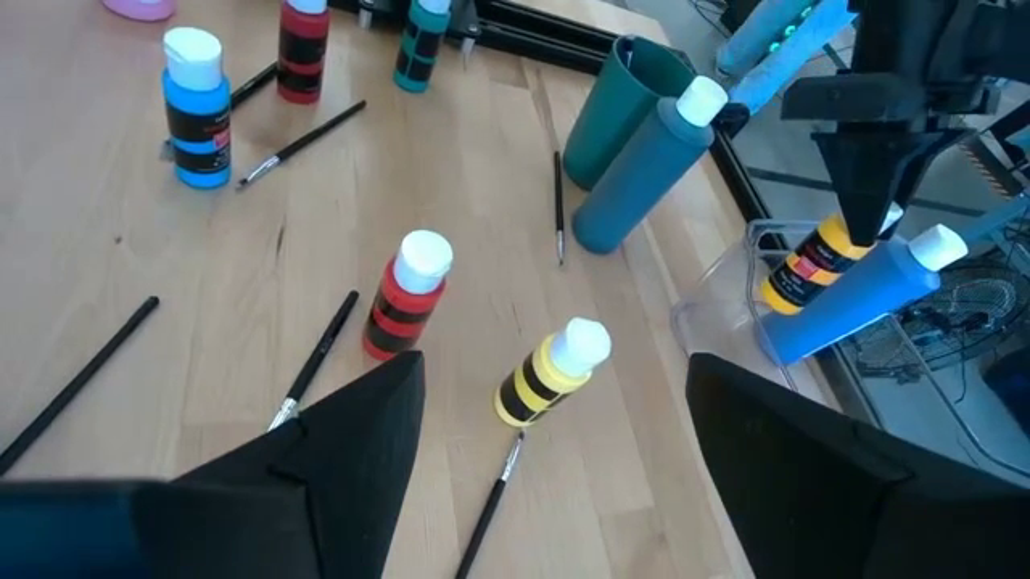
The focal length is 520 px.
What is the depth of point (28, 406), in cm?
24.9
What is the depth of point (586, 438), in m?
0.358
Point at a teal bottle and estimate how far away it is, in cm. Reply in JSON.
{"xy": [670, 142], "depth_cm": 36.5}
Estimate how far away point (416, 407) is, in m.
0.098
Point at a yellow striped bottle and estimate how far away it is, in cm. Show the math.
Pixel: (552, 375)
Edges: (532, 352), (572, 392)
Size in the image = sqrt((572 - 532)^2 + (392 - 352)^2) = 57 px
True size ≈ 3.1 cm
Depth = focal length * true size / size in the image = 520 * 3.1 / 57 = 28.3 cm
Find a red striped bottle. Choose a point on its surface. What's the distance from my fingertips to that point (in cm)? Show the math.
Where the fingertips would meet: at (563, 373), depth ≈ 10.9 cm
Red striped bottle: at (412, 283), depth ≈ 27.0 cm
Forward = object depth - fingertip depth = 27.0 - 10.9 = 16.1 cm
Right of the fingertips ≈ -6.2 cm
Down from the fingertips ≈ -1.9 cm
Total distance = sqrt(forward^2 + right^2 + down^2) = sqrt(16.1^2 + (-6.2)^2 + (-1.9)^2) = 17.4 cm
